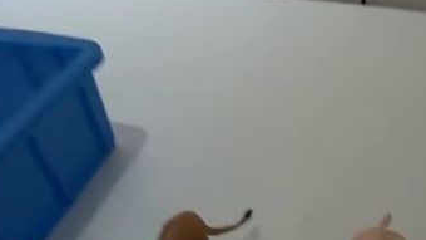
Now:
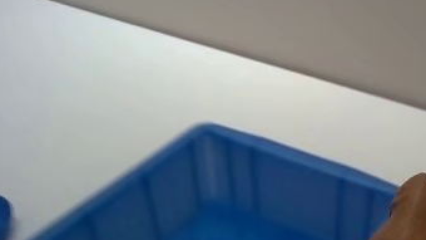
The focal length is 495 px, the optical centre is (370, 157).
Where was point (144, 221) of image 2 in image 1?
out of view
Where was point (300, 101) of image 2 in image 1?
out of view
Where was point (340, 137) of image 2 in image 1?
[75, 26]
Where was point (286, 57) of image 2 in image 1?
out of view
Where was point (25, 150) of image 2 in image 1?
out of view
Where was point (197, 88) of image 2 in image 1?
out of view
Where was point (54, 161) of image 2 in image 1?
out of view
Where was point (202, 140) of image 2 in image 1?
out of view
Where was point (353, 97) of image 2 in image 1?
out of view
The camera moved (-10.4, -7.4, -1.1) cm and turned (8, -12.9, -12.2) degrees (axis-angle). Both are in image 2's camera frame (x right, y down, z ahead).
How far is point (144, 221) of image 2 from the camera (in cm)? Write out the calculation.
Same point in image 1: out of view, so can't triangulate
Depth by eye ≈ 34.4 cm
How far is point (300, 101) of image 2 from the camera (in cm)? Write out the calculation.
Same point in image 1: out of view, so can't triangulate
Depth by eye ≈ 56.3 cm
